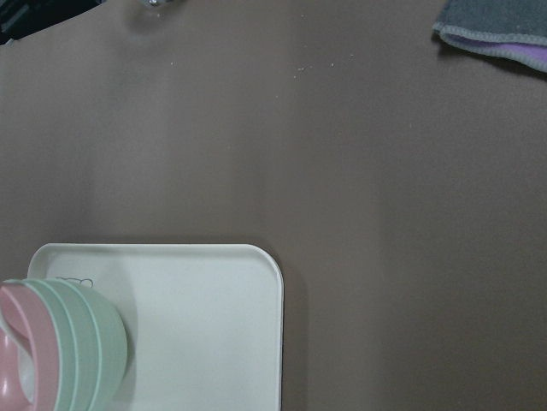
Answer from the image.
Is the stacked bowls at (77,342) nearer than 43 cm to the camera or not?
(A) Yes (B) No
A
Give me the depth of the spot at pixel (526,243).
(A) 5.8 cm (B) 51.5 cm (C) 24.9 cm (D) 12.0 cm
C
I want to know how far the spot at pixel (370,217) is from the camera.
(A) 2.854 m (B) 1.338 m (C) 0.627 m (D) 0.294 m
D
